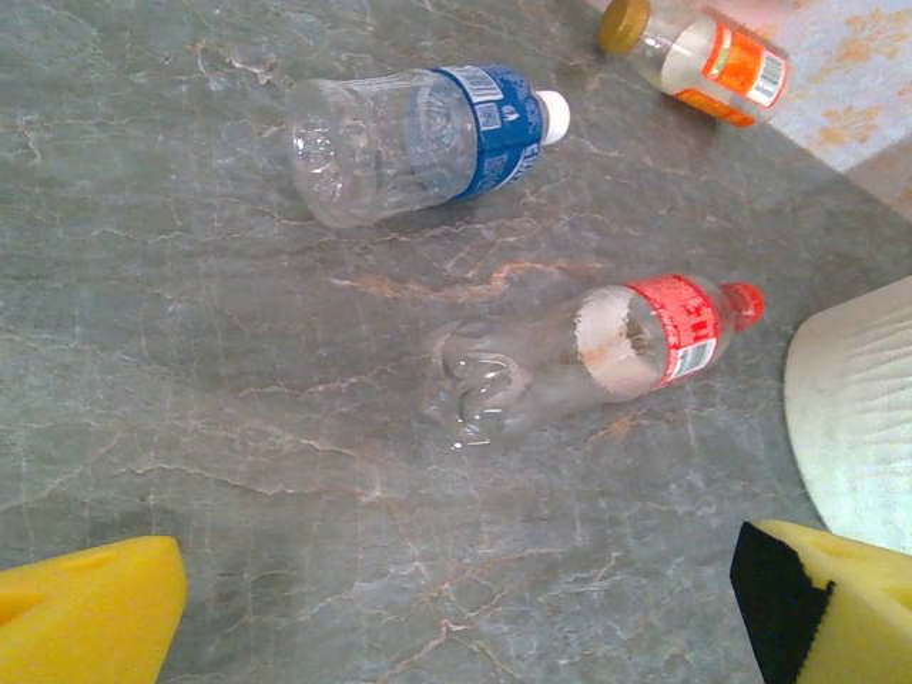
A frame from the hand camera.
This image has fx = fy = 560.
- Please state where the blue-labelled bottle is relative to the camera as three numbers (x, y, z) in m, using axes x right, y down, z forward.
= [-0.017, -0.088, 0.243]
- Write the position of the orange label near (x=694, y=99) relative to the camera as x, y, z, in m, using the axes x right, y down, z forward.
= [0.196, -0.195, 0.445]
